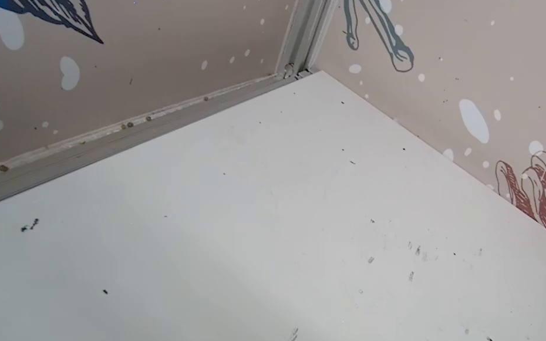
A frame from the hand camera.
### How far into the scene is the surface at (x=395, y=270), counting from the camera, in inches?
12.9 in

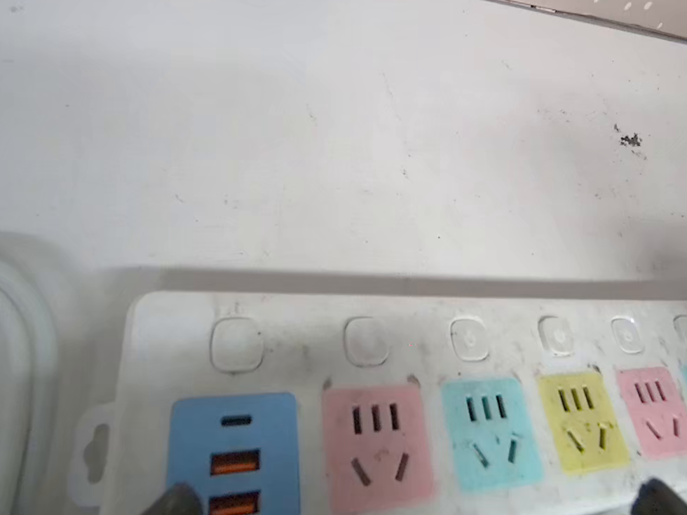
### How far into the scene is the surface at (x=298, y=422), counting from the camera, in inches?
5.8 in

